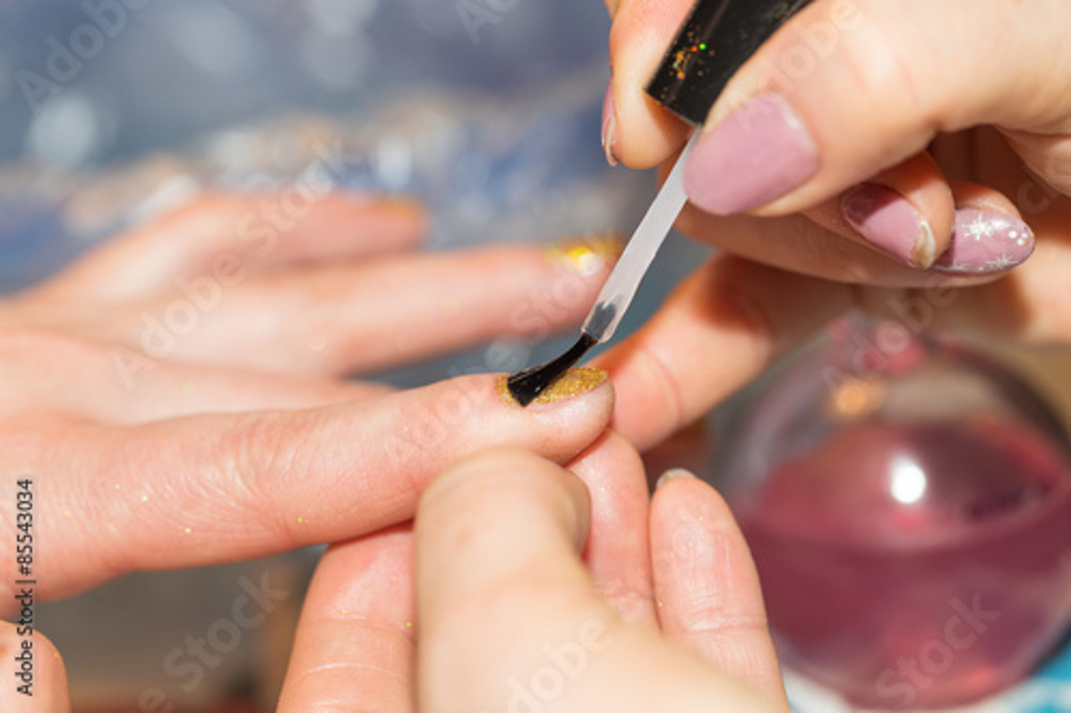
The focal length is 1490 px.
how much farther the spot at <358, 508> is than the spot at <1003, 13> (millimeters): 32
range to the brush bristles at <547, 371> (millimeters): 178
line length the spot at <358, 508> to the brush bristles at <547, 371> (millimeters): 30
the spot at <941, 313> vs the spot at <195, 506> depth delta (millimeters): 31
straight-line distance the spot at <941, 313> to the spot at <1003, 13> (millimeters): 76
